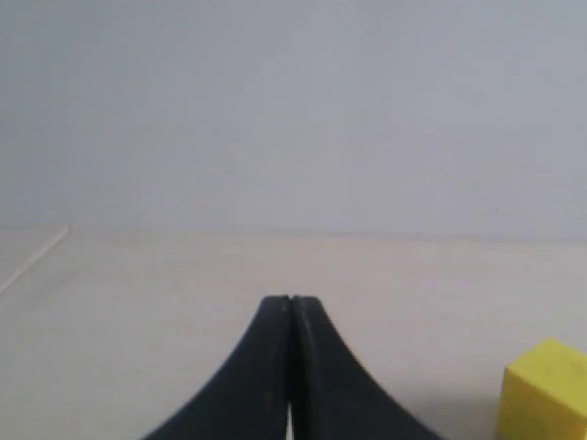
camera to the yellow cube at 561,399 distance pls
Use mm.
It's roughly 342 mm from the lens.
Give an estimate of the distance between the yellow cube at 561,399 and the spot at 492,208. Use mm.
373 mm or so.
Depth comparison between the spot at 492,208 and the spot at 182,438: which is farther?
That's the spot at 492,208.
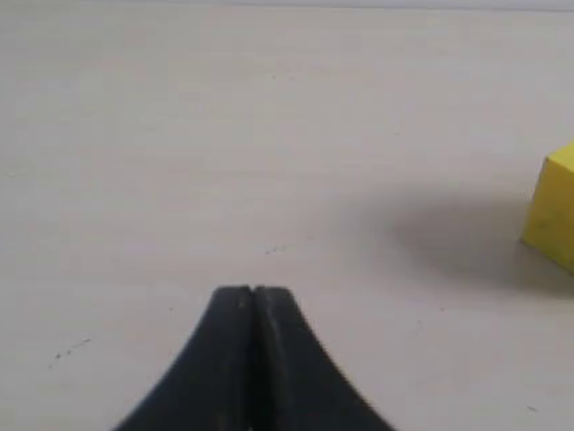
camera to the spot at 447,49 distance pls
Use mm.
It's roughly 587 mm from the lens.
Give an estimate of the distance between the spot at 447,49 and the spot at 69,238. Use mm.
372 mm or so.
Depth comparison between the spot at 318,108 and the spot at 69,238: which is farther?
That's the spot at 318,108.
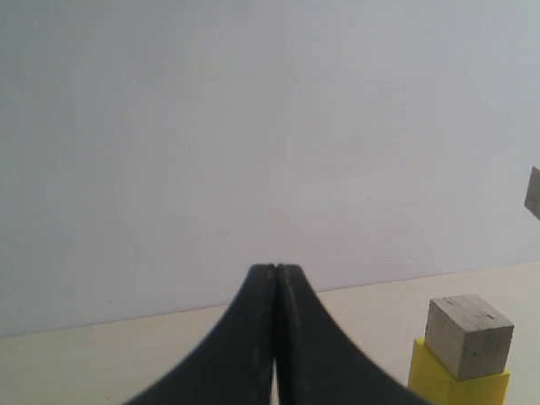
camera to the yellow cube at 456,393 distance pls
Use mm.
It's roughly 392 mm from the lens.
Give an estimate of the distance between the spot at 433,80 and the spot at 184,322. Use mm.
536 mm or so.
Depth comparison between the knotty cube at 467,335 and the spot at 295,368: which is farther?
That's the knotty cube at 467,335.
